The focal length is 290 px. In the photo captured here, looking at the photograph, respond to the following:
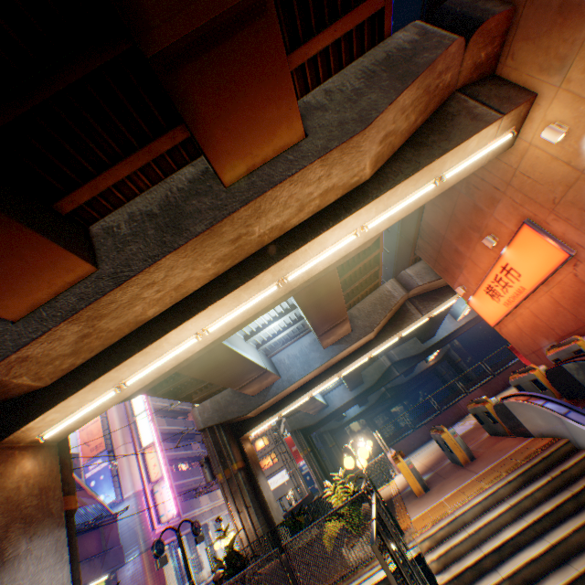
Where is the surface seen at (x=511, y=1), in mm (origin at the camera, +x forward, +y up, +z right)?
(6570, 6540, 4917)

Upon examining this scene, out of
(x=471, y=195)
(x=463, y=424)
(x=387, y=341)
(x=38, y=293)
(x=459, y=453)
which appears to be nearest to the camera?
(x=38, y=293)

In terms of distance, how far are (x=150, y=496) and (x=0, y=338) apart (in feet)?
92.6

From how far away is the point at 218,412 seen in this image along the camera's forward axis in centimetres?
1859

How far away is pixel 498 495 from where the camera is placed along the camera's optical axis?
627 centimetres

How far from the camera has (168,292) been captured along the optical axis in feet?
22.4

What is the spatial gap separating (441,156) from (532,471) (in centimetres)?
736

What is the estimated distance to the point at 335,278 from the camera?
12359mm

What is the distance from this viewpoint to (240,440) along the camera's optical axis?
18938 mm

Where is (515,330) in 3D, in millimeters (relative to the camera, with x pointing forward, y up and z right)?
(13219, -1714, 10100)

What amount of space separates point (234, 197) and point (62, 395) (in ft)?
20.2

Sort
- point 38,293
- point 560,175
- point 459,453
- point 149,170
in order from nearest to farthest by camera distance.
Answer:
point 38,293, point 149,170, point 560,175, point 459,453

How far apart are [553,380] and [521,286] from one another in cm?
371

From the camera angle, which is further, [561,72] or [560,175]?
[560,175]

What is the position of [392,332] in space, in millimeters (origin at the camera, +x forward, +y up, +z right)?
(19422, -2640, 6646)

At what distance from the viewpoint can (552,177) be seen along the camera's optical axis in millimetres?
7980

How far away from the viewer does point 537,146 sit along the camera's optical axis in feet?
25.8

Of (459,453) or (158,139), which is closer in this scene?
(158,139)

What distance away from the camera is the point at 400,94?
20.6 ft

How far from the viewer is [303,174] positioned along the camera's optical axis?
6184 millimetres

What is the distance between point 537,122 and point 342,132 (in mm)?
5467

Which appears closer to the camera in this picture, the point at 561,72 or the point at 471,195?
the point at 561,72

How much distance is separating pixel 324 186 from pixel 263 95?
219cm
